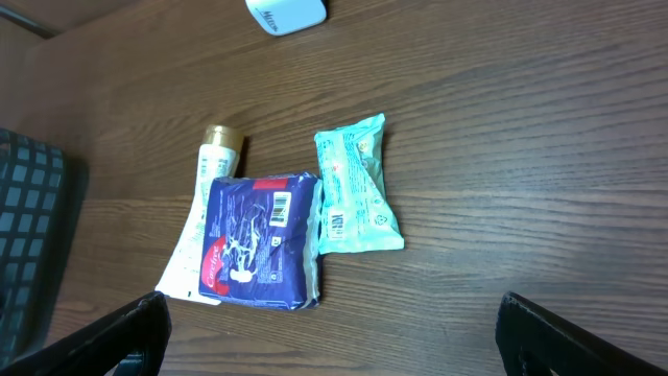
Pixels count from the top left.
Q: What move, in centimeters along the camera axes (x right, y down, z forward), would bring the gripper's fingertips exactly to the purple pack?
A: (-6.7, 4.6, 22.1)
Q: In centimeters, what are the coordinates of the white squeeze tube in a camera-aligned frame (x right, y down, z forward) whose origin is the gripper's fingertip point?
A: (-12.6, -9.0, 30.5)
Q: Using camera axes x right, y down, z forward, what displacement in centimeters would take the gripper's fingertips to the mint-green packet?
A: (2.8, 0.4, 22.4)
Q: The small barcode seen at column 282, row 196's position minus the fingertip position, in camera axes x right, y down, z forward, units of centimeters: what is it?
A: (-4.6, -2.5, 22.8)
